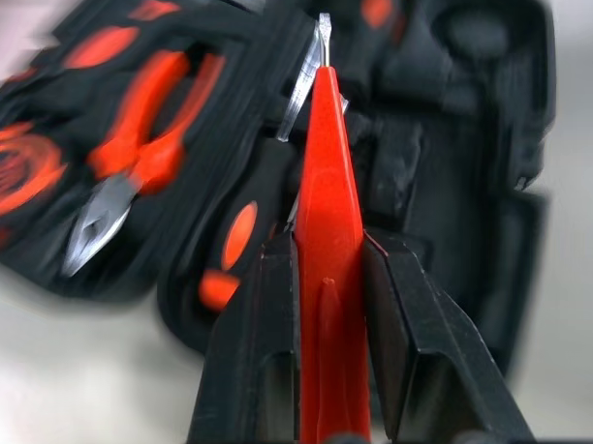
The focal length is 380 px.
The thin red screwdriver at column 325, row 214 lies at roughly 9 cm from the camera.
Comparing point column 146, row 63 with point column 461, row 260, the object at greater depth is point column 146, row 63.
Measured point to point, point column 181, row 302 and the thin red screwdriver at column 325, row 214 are 9 cm apart.
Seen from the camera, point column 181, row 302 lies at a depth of 15 cm.
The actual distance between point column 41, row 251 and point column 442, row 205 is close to 18 cm.
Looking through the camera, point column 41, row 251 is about 17 cm away.
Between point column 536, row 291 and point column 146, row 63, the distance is 22 cm.
